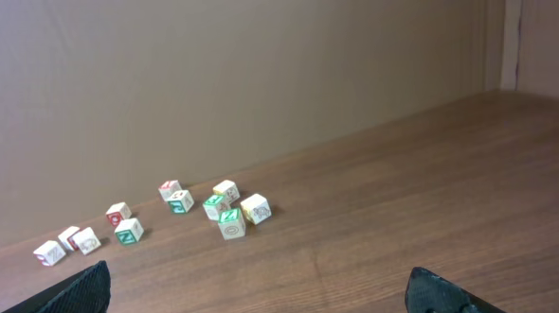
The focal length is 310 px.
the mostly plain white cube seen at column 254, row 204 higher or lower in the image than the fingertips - higher
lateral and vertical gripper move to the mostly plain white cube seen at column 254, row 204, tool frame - left: 0.3in, then down: 6.3in
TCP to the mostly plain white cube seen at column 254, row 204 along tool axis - 12.2in
